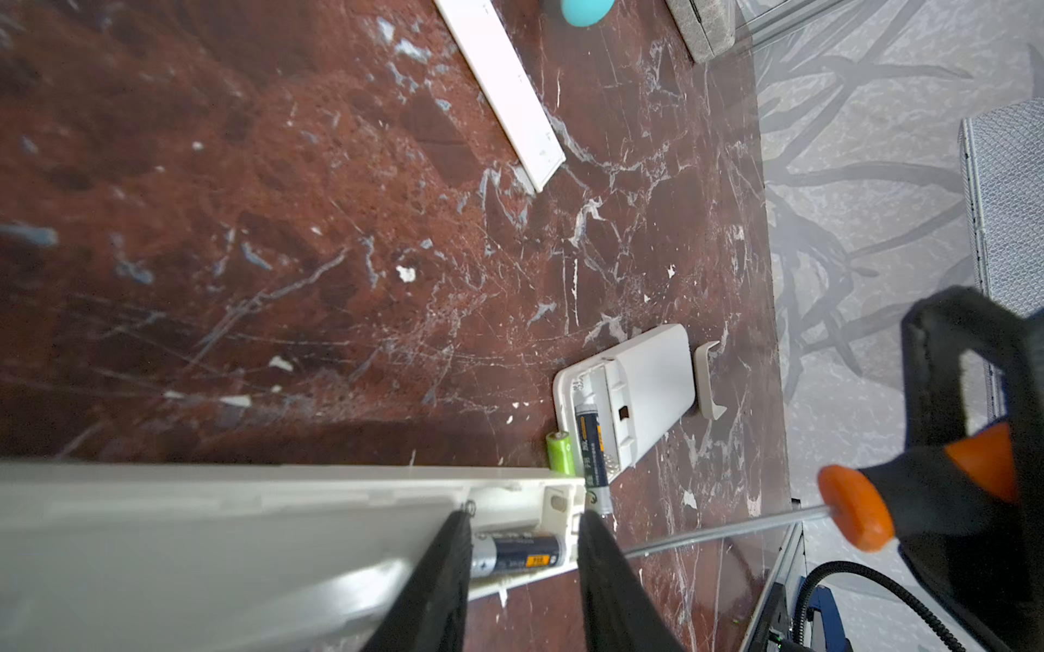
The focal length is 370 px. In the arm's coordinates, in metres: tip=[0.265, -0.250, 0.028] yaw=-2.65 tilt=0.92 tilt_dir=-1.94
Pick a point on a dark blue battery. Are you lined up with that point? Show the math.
Dark blue battery: at (517, 555)
Going straight down, the gripper lands at: (490, 523)
Error right in the image ≈ 0.007 m
Error up in the image ≈ -0.010 m
Image right, in the arm's axes = (cos(yaw), sin(yaw)) = (cos(-2.65), sin(-2.65)) = (-0.882, -0.472)
Image up, in the arm's axes = (-sin(yaw), cos(yaw)) = (0.472, -0.882)
Move = error right × image right + error up × image up = 0.007 × (-0.882, -0.472) + (-0.010) × (0.472, -0.882) = (-0.011, 0.006) m
New position = tip + move = (0.265, -0.250) + (-0.011, 0.006) = (0.254, -0.244) m
Distance to move = √((-0.011)² + 0.006²) = 0.013 m
Lined up (within 0.02 m)? 0.013 < 0.02, so yes
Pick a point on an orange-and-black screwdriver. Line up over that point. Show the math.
Orange-and-black screwdriver: at (857, 509)
Going straight down, the gripper lands at: (490, 523)
Error right in the image ≈ 0.054 m
Error up in the image ≈ 0.008 m
Image right, in the arm's axes = (cos(yaw), sin(yaw)) = (cos(-2.65), sin(-2.65)) = (-0.882, -0.472)
Image up, in the arm's axes = (-sin(yaw), cos(yaw)) = (0.472, -0.882)
Move = error right × image right + error up × image up = 0.054 × (-0.882, -0.472) + 0.008 × (0.472, -0.882) = (-0.044, -0.033) m
New position = tip + move = (0.265, -0.250) + (-0.044, -0.033) = (0.221, -0.283) m
Distance to move = √((-0.044)² + (-0.033)²) = 0.055 m
Lined up to begin with (within 0.02 m)? 0.055 ≥ 0.02, so no
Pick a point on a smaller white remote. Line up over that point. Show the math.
Smaller white remote: at (651, 384)
Going straight down, the gripper lands at: (490, 523)
Error right in the image ≈ 0.122 m
Error up in the image ≈ 0.029 m
Image right, in the arm's axes = (cos(yaw), sin(yaw)) = (cos(-2.65), sin(-2.65)) = (-0.882, -0.472)
Image up, in the arm's axes = (-sin(yaw), cos(yaw)) = (0.472, -0.882)
Move = error right × image right + error up × image up = 0.122 × (-0.882, -0.472) + 0.029 × (0.472, -0.882) = (-0.094, -0.083) m
New position = tip + move = (0.265, -0.250) + (-0.094, -0.083) = (0.171, -0.333) m
Distance to move = √((-0.094)² + (-0.083)²) = 0.125 m
Lined up to begin with (within 0.02 m)? 0.125 ≥ 0.02, so no
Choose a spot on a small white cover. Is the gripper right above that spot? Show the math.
Small white cover: at (705, 384)
Going straight down, the gripper lands at: (490, 523)
Error right in the image ≈ 0.236 m
Error up in the image ≈ 0.021 m
Image right, in the arm's axes = (cos(yaw), sin(yaw)) = (cos(-2.65), sin(-2.65)) = (-0.882, -0.472)
Image up, in the arm's axes = (-sin(yaw), cos(yaw)) = (0.472, -0.882)
Move = error right × image right + error up × image up = 0.236 × (-0.882, -0.472) + 0.021 × (0.472, -0.882) = (-0.198, -0.130) m
New position = tip + move = (0.265, -0.250) + (-0.198, -0.130) = (0.067, -0.380) m
Distance to move = √((-0.198)² + (-0.130)²) = 0.237 m
Lined up (within 0.02 m)? 0.237 ≥ 0.02, so no
